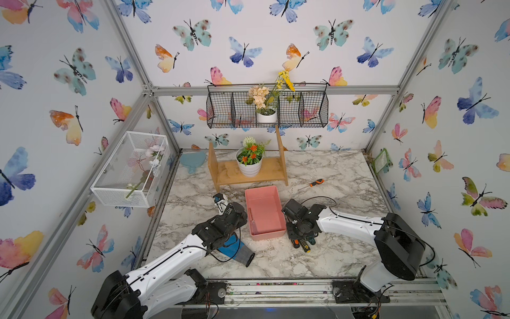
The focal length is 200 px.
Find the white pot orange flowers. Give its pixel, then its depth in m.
(249, 156), 0.900 m
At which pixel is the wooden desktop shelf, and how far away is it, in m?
(225, 172), 1.035 m
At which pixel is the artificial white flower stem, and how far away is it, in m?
(154, 170), 0.710 m
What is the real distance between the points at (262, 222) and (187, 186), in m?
0.45
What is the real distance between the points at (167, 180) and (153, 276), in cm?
79.0
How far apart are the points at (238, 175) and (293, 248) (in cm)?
43.1
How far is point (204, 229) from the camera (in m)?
0.58
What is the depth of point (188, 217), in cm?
95.7
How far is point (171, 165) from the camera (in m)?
1.23
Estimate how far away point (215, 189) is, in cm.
102.9
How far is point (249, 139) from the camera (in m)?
0.95
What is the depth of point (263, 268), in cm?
81.3
